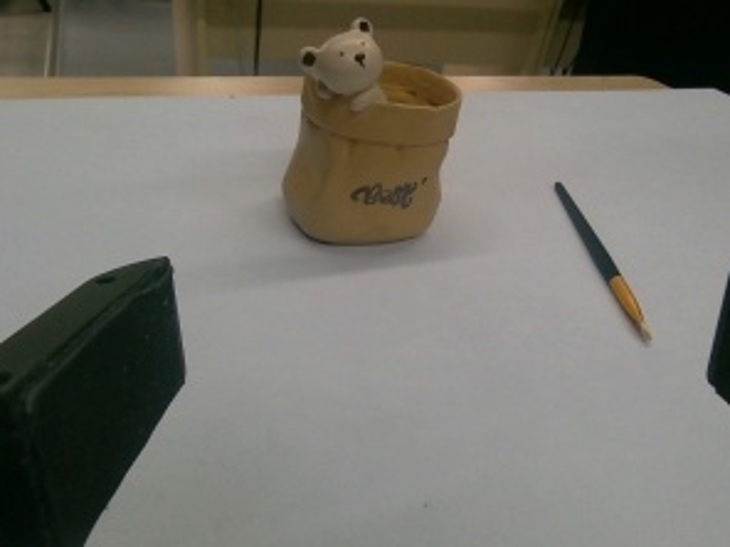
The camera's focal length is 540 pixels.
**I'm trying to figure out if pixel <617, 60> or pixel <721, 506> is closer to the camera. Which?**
pixel <721, 506>

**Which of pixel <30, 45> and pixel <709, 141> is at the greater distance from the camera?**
pixel <30, 45>

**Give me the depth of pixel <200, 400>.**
7.7 inches

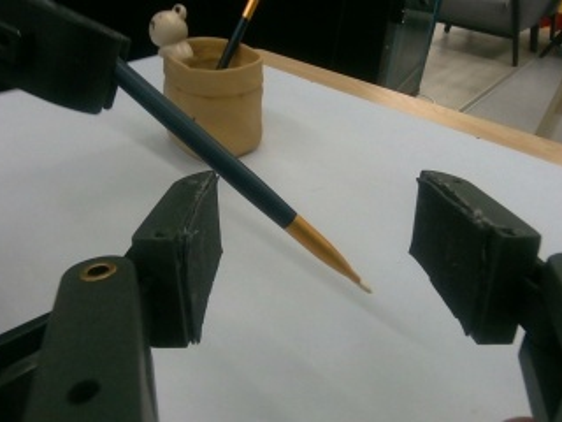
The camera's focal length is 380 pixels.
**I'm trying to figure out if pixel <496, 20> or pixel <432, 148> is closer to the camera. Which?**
pixel <432, 148>

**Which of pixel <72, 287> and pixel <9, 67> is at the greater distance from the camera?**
pixel <9, 67>

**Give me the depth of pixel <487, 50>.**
124.4 inches

